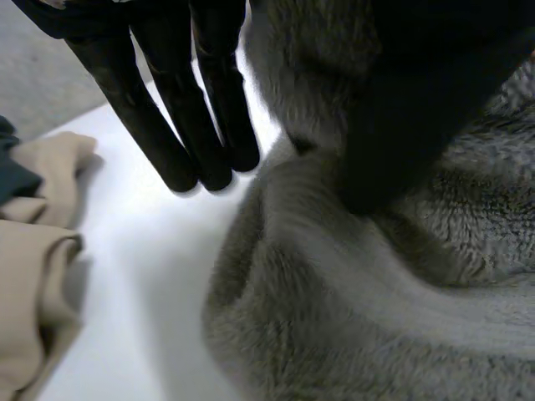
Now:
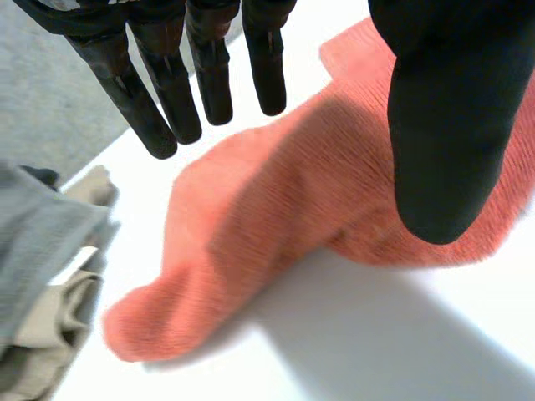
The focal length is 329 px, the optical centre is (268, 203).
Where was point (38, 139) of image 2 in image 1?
out of view
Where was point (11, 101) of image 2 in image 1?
out of view
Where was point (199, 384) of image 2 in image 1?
out of view
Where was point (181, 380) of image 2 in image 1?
out of view
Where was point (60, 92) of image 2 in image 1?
[27, 39]
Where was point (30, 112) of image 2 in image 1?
out of view
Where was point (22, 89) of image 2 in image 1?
out of view
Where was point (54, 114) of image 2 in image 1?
[13, 65]
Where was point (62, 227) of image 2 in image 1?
[41, 174]
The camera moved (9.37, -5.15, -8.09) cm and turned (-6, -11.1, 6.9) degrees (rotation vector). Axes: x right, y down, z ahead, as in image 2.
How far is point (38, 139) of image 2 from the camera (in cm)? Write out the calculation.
In image 1: out of view, so can't triangulate
Estimated depth ≈ 61.4 cm
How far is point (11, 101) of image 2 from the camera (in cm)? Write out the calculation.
In image 1: out of view, so can't triangulate
Estimated depth ≈ 57.4 cm
